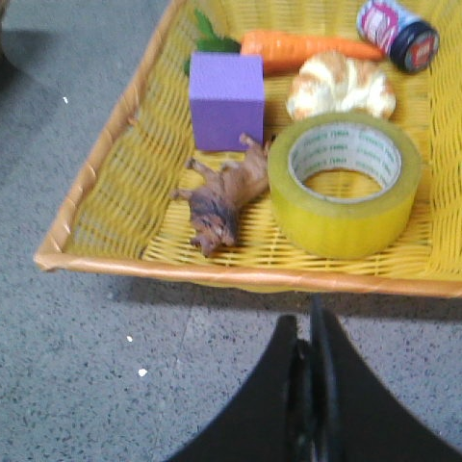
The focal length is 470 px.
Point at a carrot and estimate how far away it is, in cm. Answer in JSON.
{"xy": [284, 50], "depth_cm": 45.9}
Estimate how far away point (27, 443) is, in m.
0.284
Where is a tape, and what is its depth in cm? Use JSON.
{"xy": [331, 226], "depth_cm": 31.6}
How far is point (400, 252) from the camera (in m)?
0.348
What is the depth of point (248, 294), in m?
0.341
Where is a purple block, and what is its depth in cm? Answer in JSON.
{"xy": [226, 81], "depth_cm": 39.0}
